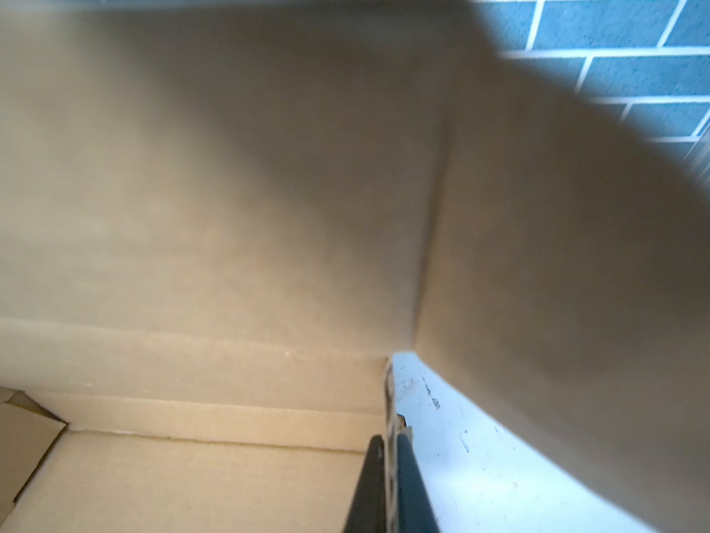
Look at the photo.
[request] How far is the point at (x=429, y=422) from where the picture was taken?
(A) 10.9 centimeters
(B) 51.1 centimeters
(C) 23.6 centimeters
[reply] C
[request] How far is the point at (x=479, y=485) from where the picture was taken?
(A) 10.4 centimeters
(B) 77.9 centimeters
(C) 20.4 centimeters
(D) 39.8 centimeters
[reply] C
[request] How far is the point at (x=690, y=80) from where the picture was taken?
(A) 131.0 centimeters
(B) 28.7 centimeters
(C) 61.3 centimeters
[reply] B
